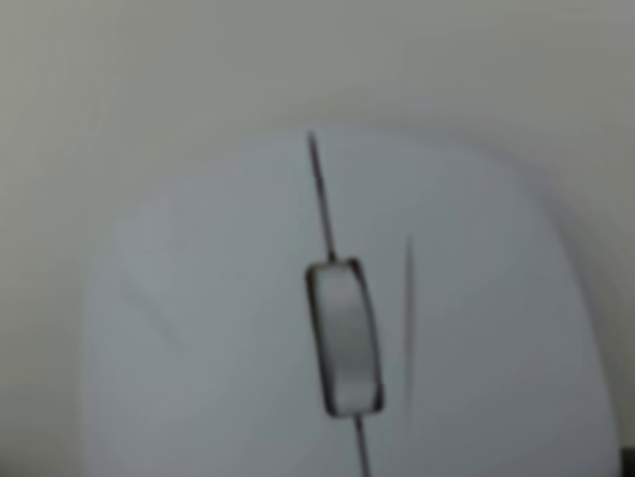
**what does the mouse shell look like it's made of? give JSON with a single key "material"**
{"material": "plastic"}

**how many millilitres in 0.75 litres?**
750 ml

**How far away from the viewer does the spot at <535, 394> sit in cm?**
~10.4 centimeters

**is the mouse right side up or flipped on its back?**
It's right side up, with the scroll wheel facing the camera.

**Is the spot at <624, 145> set back farther from the camera than the spot at <379, 319>? True or false?**
true

**Find the depth of the white mouse at pixel <348, 402>. Give it in cm.**
~9.8 centimeters

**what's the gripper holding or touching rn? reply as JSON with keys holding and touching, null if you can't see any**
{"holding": null, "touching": null}

